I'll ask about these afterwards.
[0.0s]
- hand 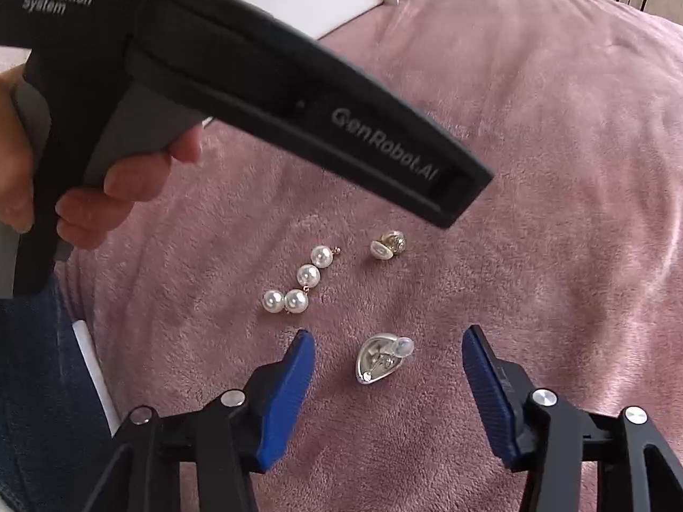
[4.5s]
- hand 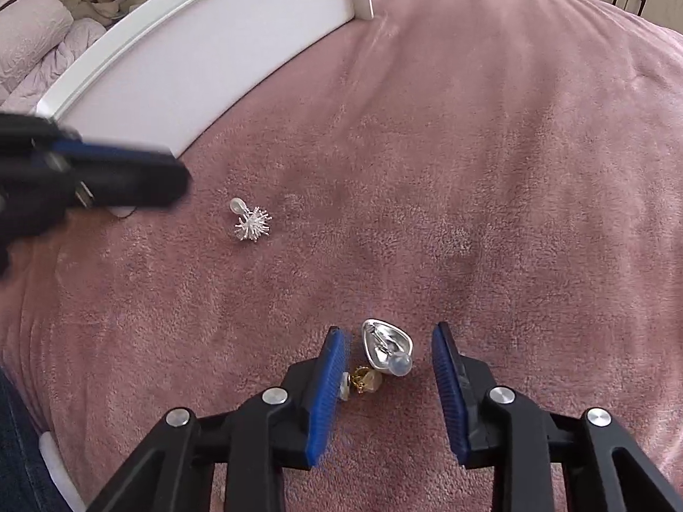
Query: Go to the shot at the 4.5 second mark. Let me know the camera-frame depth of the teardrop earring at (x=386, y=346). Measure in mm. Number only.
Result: 126
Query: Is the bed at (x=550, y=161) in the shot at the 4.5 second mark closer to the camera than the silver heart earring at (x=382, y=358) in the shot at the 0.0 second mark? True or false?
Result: False.
